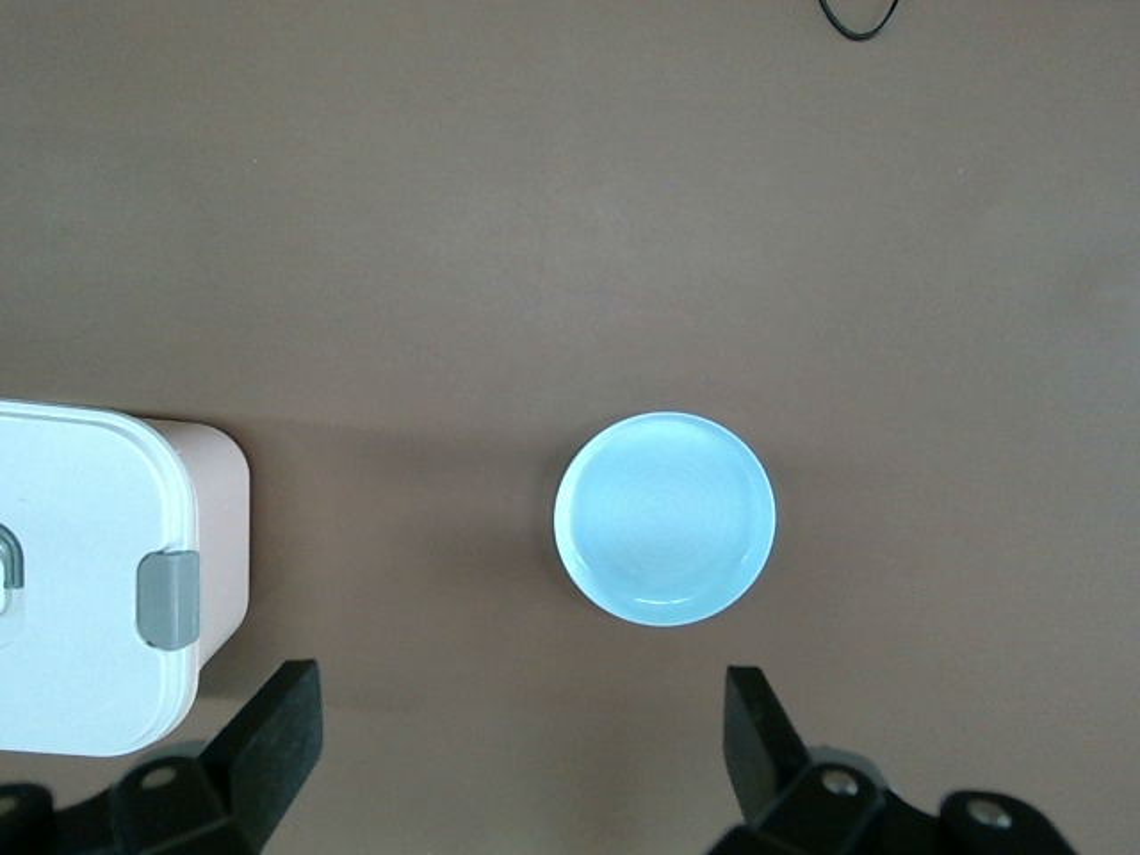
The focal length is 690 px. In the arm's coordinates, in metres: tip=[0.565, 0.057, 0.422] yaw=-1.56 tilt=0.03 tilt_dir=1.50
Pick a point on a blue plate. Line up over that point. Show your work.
Blue plate: pixel (667, 503)
Where the gripper would land: (574, 443)
Gap right in the image ≈ 0.078 m
Gap up in the image ≈ -0.051 m
Image right, in the arm's axes = (cos(yaw), sin(yaw)) = (cos(-1.56), sin(-1.56)) = (0.011, -1.000)
Image up, in the arm's axes = (-sin(yaw), cos(yaw)) = (1.000, 0.011)
Move = gap right × image right + gap up × image up = 0.078 × (0.011, -1.000) + (-0.051) × (1.000, 0.011) = (-0.050, -0.079) m
New position = tip + move = (0.565, 0.057) + (-0.050, -0.079) = (0.515, -0.022) m
Distance to move = √((-0.050)² + (-0.079)²) = 0.093 m
Lined up before moving (within 0.02 m)? 0.093 ≥ 0.02, so no
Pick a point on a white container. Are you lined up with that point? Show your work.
White container: pixel (125, 512)
Where the gripper would land: (574, 443)
Gap right in the image ≈ -0.286 m
Gap up in the image ≈ -0.023 m
Image right, in the arm's axes = (cos(yaw), sin(yaw)) = (cos(-1.56), sin(-1.56)) = (0.011, -1.000)
Image up, in the arm's axes = (-sin(yaw), cos(yaw)) = (1.000, 0.011)
Move = gap right × image right + gap up × image up = -0.286 × (0.011, -1.000) + (-0.023) × (1.000, 0.011) = (-0.026, 0.286) m
New position = tip + move = (0.565, 0.057) + (-0.026, 0.286) = (0.539, 0.343) m
Distance to move = √((-0.026)² + 0.286²) = 0.287 m
Lined up (within 0.02 m)? 0.287 ≥ 0.02, so no
